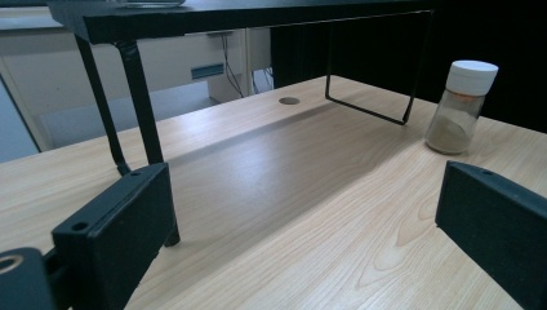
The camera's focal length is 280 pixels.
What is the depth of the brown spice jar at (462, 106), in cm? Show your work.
True size ≈ 7.1 cm
Endpoints: (442, 99), (479, 113)
Size in pixels = √((479 - 442)² + (113 - 99)²) = 40 px
Distance = focal length × true size / size in pixels = 280 × 7.1 / 40 = 49.7 cm
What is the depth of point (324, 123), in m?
0.71
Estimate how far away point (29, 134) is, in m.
1.42
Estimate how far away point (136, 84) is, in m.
0.22
